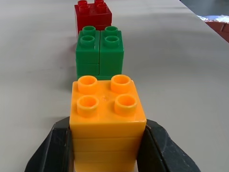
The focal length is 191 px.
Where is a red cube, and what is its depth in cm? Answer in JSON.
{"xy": [93, 14], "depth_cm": 16.0}
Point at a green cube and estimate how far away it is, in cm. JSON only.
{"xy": [99, 53], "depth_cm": 11.0}
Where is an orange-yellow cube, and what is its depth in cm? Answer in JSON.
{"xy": [106, 117], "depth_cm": 7.9}
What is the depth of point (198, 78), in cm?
14.7
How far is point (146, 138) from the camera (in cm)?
7.9
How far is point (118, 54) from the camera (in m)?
0.11
